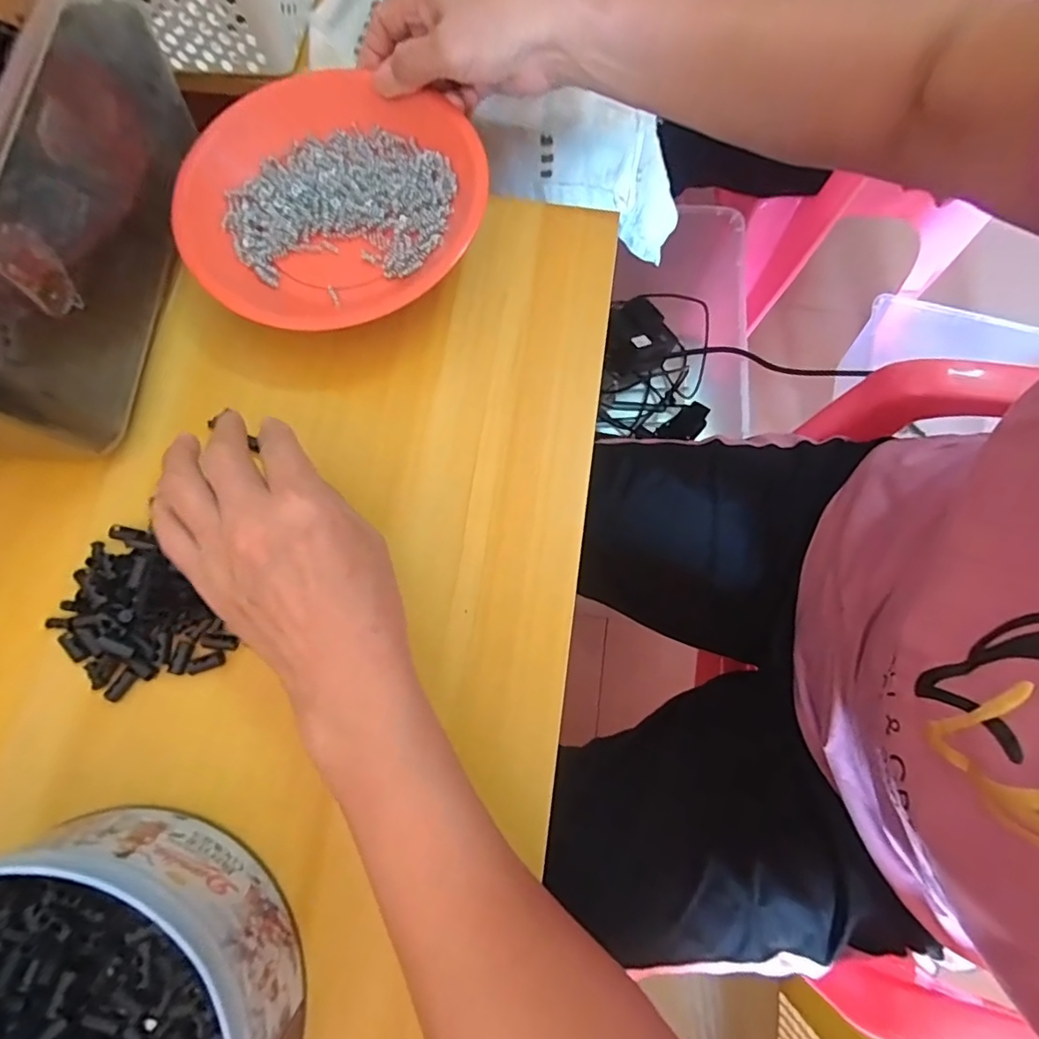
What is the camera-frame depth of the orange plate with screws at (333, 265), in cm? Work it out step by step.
Opposite edges: (172, 201), (488, 201)
Physical span across the line of sight ≈ 20.6 cm
Span in the image = 488 − 172 = 316 px
Focal length ≈ 540 px
Distance = focal length × physical span / span in the image = 540 × 20.6 / 316 = 35.2 cm
